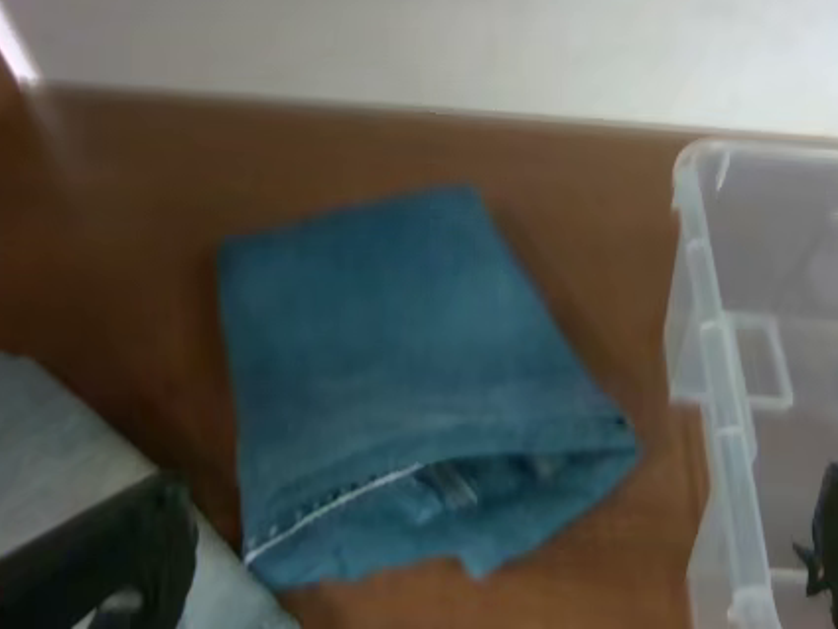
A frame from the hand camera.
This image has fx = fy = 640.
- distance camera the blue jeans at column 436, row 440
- 31.1 cm
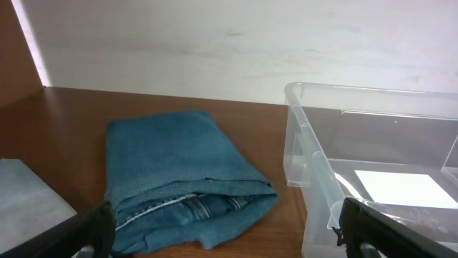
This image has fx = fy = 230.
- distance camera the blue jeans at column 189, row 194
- 26.4 cm
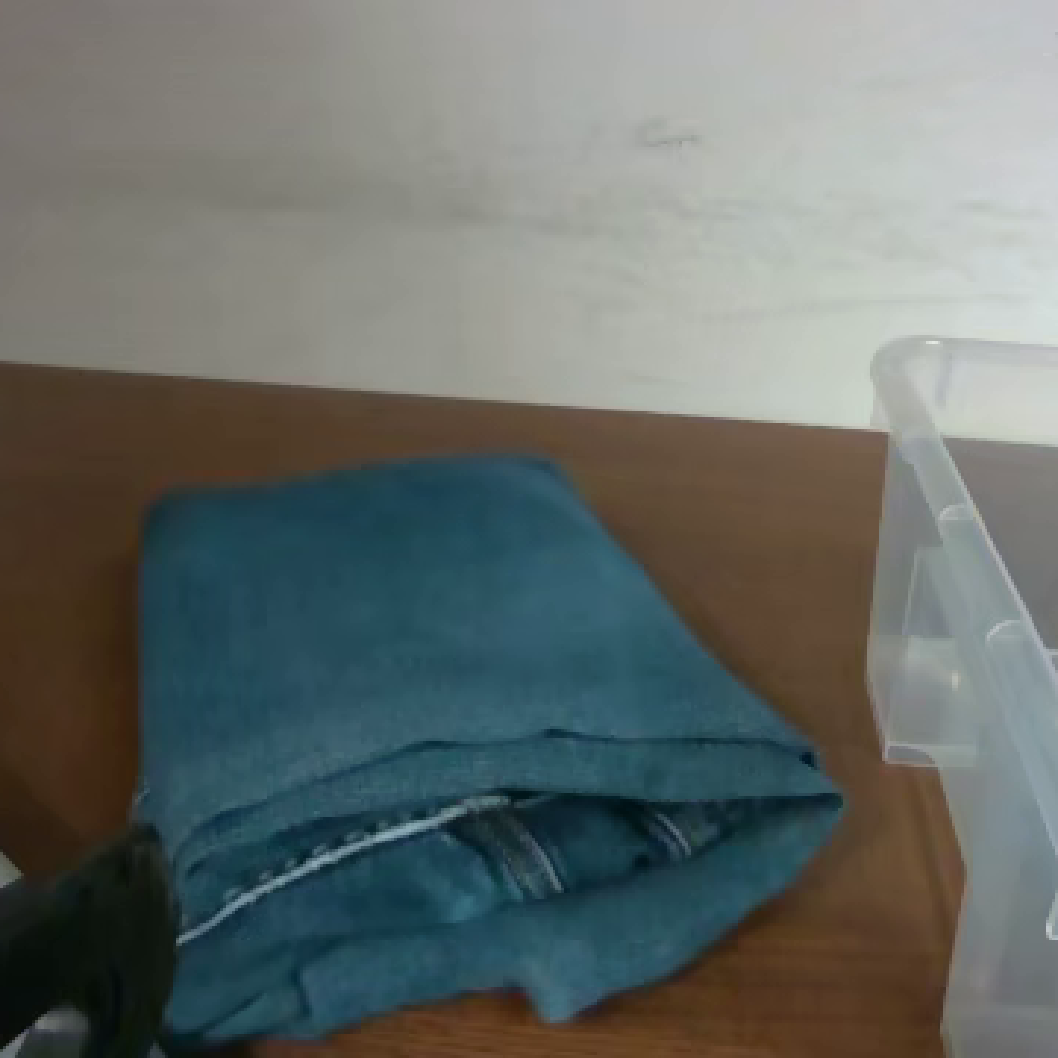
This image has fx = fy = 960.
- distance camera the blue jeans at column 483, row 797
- 26.4 cm
